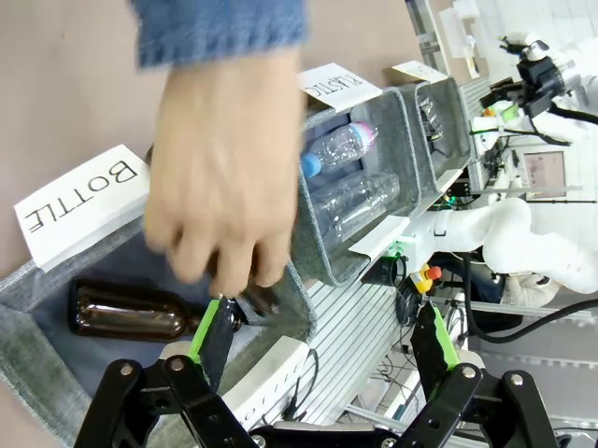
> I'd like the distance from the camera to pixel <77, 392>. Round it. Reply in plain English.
Depth: 26 centimeters.
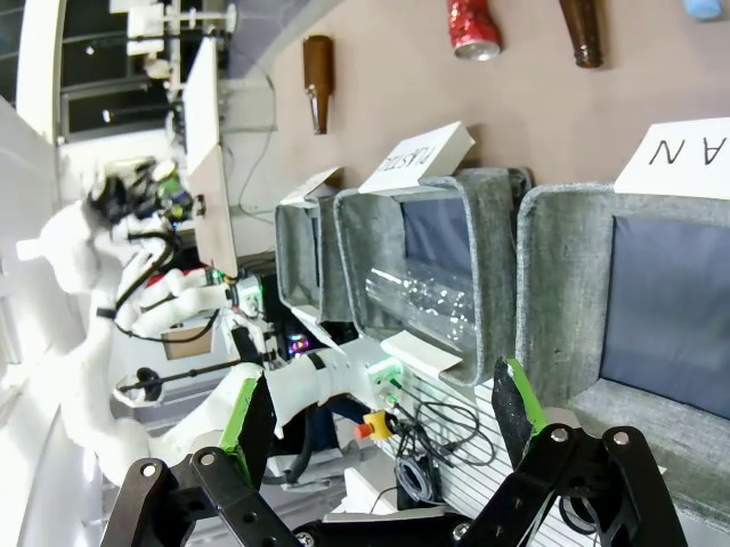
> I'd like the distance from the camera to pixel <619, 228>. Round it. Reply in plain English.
Depth: 29 centimeters.
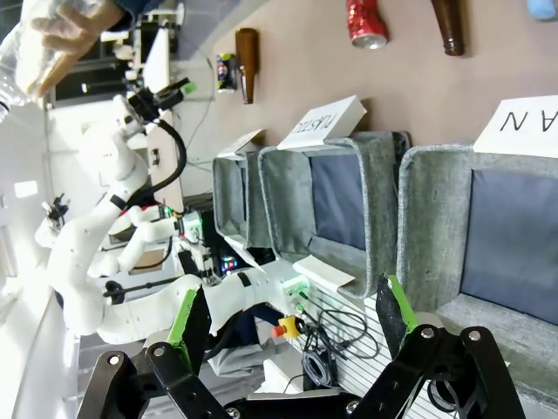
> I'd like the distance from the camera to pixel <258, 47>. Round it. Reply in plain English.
Depth: 71 centimeters.
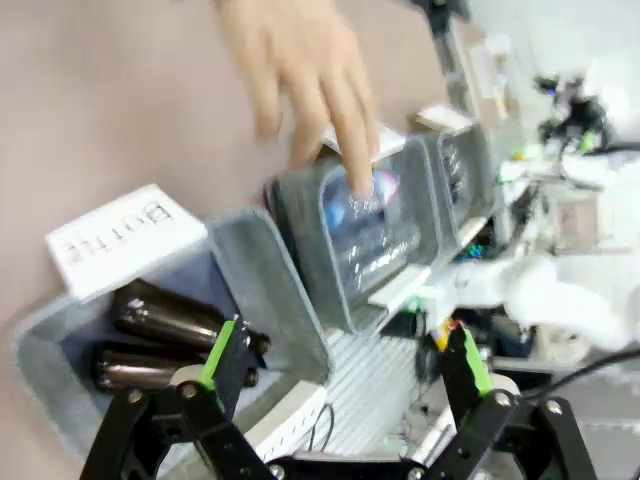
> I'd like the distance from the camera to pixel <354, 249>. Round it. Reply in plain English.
Depth: 59 centimeters.
